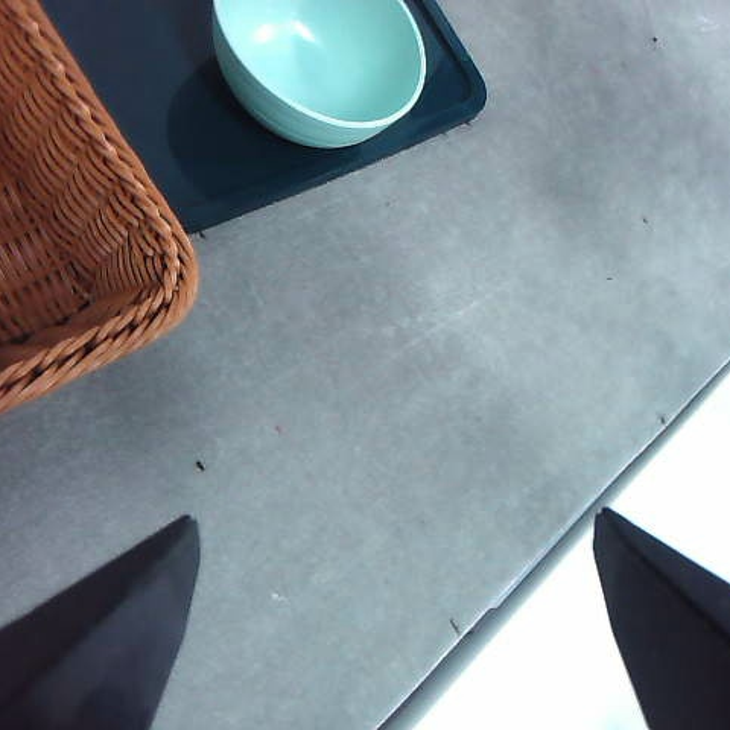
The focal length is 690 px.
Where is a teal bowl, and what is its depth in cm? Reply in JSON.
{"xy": [329, 72], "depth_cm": 43.0}
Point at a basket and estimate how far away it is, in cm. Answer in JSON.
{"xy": [69, 254], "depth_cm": 32.3}
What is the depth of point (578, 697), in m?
0.390
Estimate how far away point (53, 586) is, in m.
0.291
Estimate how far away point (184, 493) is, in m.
0.325
